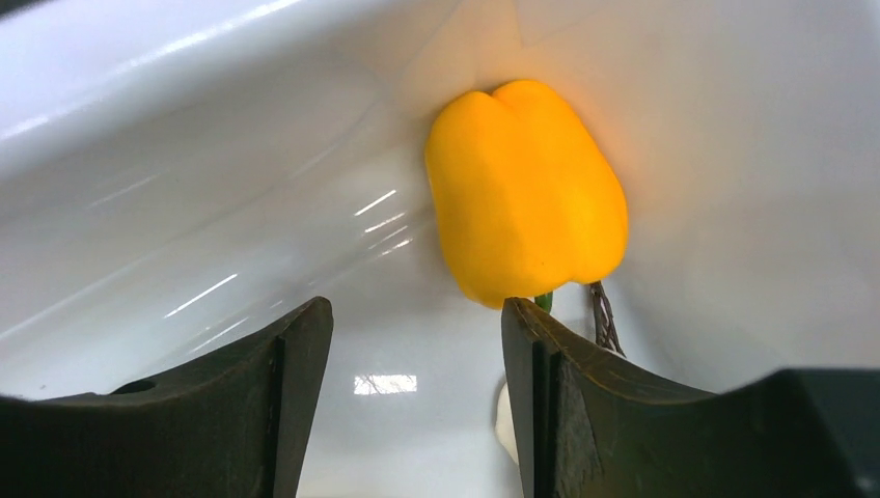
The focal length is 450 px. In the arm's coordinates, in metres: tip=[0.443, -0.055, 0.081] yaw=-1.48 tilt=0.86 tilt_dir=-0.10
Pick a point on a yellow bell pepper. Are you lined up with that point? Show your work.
Yellow bell pepper: at (524, 197)
Spot straight below the gripper: (391, 286)
Offset right in the image ≈ 0.040 m
Offset up in the image ≈ 0.036 m
Image right, in the arm's axes = (cos(yaw), sin(yaw)) = (cos(-1.48), sin(-1.48)) = (0.091, -0.996)
Image up, in the arm's axes = (-sin(yaw), cos(yaw)) = (0.996, 0.091)
Move = offset right × image right + offset up × image up = 0.040 × (0.091, -0.996) + 0.036 × (0.996, 0.091) = (0.039, -0.037) m
Goal = tip + move = (0.443, -0.055) + (0.039, -0.037) = (0.482, -0.092) m
Length of the move = √(0.039² + (-0.037)²) = 0.054 m
Lined up (within 0.02 m)? 0.054 ≥ 0.02, so no
